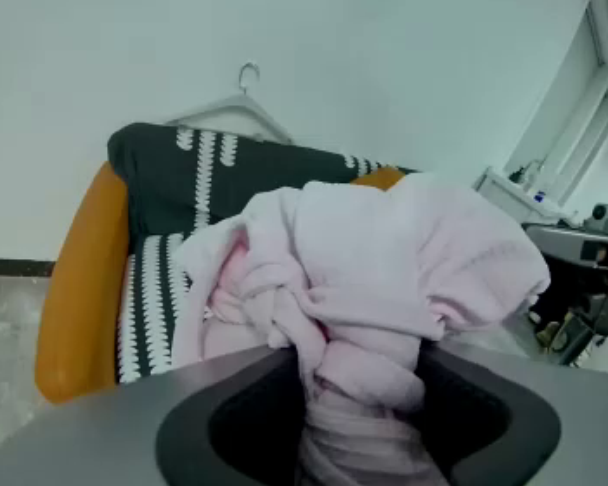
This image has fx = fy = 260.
Query: depth of the spot at pixel 213,75
Result: 62.6 cm
Query: depth of the spot at pixel 515,78
Result: 90.0 cm
Query: depth of the spot at pixel 406,56
Result: 72.5 cm
Query: depth of the spot at pixel 134,108
Result: 60.7 cm
Query: depth of the spot at pixel 387,130
Result: 91.4 cm
Query: depth of the spot at pixel 120,244
Result: 59.0 cm
Query: Camera distance of the spot at pixel 556,146?
Result: 176.3 cm
Query: Give an estimate of the distance between the spot at pixel 515,78 and the spot at pixel 134,108.
Result: 161.7 cm
